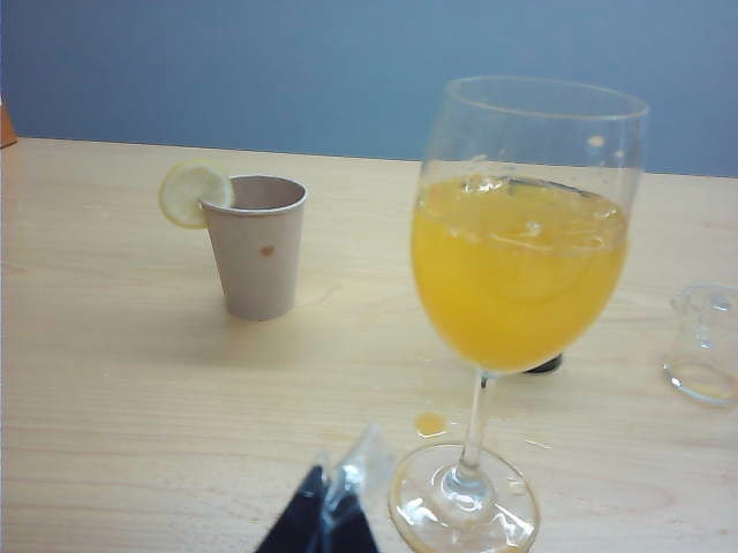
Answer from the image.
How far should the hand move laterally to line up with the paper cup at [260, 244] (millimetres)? left 76 mm
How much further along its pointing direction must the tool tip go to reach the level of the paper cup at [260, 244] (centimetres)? 26.3 cm
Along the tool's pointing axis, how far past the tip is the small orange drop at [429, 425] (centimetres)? 16.9 cm
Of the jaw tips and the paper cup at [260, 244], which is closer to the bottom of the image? the jaw tips
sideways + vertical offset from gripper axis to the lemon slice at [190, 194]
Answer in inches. left 4.7 in / down 1.6 in
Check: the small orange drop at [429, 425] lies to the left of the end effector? no
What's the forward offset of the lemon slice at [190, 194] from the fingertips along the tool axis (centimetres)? 26.9 cm
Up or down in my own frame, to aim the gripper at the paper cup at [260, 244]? down
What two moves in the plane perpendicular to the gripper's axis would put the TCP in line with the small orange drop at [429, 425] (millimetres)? right 38 mm / down 152 mm
